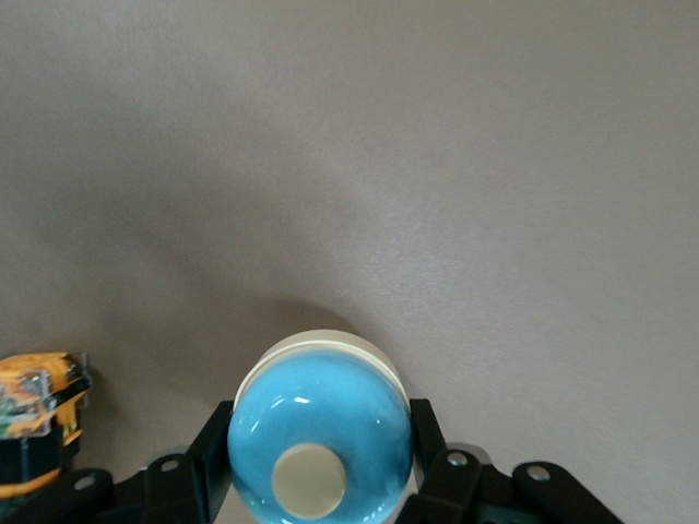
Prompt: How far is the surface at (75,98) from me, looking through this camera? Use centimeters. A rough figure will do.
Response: About 16 centimeters

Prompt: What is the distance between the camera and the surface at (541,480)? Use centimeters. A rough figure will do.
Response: About 10 centimeters

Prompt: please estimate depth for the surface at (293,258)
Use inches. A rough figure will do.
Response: About 7 inches

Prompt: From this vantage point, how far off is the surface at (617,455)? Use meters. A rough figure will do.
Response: About 0.20 meters

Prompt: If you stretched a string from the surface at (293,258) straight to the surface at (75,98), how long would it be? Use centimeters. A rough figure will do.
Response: About 10 centimeters

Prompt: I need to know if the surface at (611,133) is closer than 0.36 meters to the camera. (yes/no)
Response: Yes

